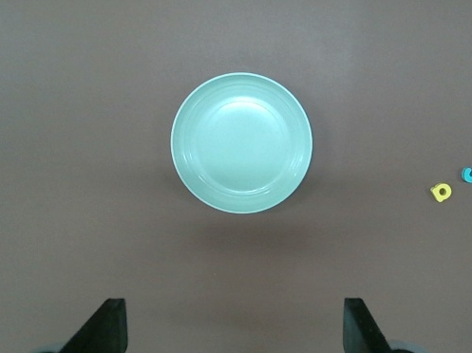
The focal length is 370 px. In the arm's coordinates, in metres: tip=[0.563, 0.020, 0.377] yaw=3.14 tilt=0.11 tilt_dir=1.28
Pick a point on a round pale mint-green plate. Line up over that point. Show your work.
Round pale mint-green plate: pixel (240, 143)
Where the gripper would land: (260, 158)
Offset right in the image: about -0.028 m
Offset up in the image: about 0.022 m
Image right, in the arm's axes = (cos(yaw), sin(yaw)) = (cos(3.14), sin(3.14)) = (-1.000, 0.002)
Image up, in the arm's axes = (-sin(yaw), cos(yaw)) = (-0.002, -1.000)
Move = offset right * image right + offset up * image up = -0.028 * (-1.000, 0.002) + 0.022 * (-0.002, -1.000) = (0.028, -0.022) m
Target = tip + move = (0.563, 0.020) + (0.028, -0.022) = (0.591, -0.002) m
Length of the move = sqrt(0.028^2 + (-0.022)^2) = 0.036 m
Lined up before moving (within 0.02 m)? 0.036 >= 0.02, so no
